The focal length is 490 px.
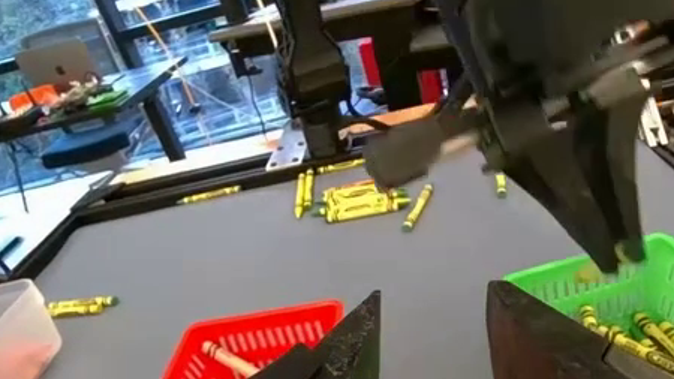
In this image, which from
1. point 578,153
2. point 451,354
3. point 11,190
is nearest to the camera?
point 578,153

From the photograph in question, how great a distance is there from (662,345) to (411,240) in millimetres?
233

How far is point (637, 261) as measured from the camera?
0.207m

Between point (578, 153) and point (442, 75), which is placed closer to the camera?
point (578, 153)

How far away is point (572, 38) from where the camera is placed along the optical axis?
152mm

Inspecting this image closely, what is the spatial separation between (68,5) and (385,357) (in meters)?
3.657

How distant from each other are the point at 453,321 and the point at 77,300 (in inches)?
15.48

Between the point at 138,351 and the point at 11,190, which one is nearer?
the point at 138,351

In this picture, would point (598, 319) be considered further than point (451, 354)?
No

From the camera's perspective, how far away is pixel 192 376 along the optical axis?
321mm

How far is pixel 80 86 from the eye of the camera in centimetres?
214.4

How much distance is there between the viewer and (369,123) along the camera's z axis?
2.172ft

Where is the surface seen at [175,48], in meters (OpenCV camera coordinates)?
(-1.058, -0.928, 3.380)

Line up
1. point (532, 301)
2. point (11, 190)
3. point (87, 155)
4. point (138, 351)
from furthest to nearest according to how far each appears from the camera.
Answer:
point (11, 190) > point (87, 155) > point (138, 351) > point (532, 301)

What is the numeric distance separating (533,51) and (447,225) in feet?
1.045

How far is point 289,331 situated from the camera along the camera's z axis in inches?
12.96

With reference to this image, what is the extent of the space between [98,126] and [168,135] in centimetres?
97.2

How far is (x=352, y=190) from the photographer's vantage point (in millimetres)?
567

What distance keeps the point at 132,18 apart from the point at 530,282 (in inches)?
141.21

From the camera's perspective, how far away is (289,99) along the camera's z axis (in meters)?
0.606

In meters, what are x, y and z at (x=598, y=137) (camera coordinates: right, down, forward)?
(0.117, -0.024, 0.208)

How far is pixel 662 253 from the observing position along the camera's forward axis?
0.286 meters

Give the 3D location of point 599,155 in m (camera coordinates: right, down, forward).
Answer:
(0.118, -0.016, 0.210)
